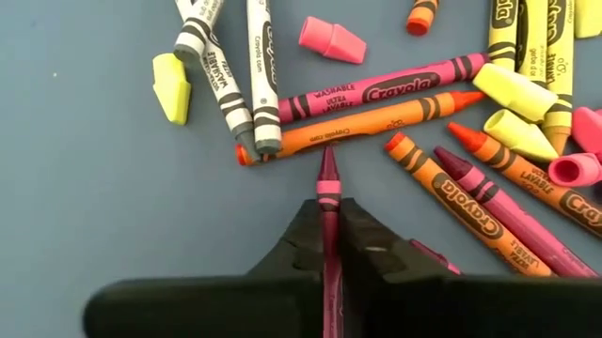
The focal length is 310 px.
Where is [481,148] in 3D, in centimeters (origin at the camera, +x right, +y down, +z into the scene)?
(6.4, -0.7, 10.8)

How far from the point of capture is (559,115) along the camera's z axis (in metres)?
0.106

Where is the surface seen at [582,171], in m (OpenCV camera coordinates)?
(0.093, 0.001, 0.100)

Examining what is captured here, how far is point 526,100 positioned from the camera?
103 mm

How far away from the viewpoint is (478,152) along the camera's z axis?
0.356 ft

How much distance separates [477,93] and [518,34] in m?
0.030

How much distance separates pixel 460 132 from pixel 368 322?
0.247ft

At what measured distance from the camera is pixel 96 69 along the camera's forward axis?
117mm

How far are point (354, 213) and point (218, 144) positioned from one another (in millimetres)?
56

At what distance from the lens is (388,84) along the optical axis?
10.9cm

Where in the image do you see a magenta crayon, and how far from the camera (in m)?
(328, 189), 0.104 m

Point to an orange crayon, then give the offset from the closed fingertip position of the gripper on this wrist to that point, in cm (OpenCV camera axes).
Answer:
[367,124], offset (1.3, -3.4, -0.2)

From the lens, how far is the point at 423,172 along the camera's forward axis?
4.19 inches

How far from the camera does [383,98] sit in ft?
0.367

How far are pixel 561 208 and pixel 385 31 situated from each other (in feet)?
0.294

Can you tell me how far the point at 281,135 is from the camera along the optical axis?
0.353ft
